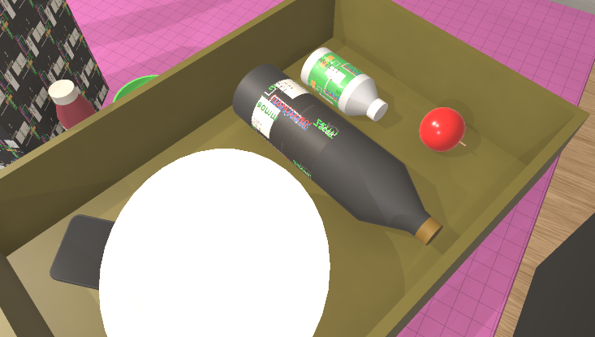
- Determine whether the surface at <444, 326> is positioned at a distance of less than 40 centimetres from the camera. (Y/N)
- N
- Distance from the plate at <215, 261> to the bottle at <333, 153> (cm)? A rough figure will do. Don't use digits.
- Eighteen centimetres
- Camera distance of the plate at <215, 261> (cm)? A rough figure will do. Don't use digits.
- Forty-eight centimetres
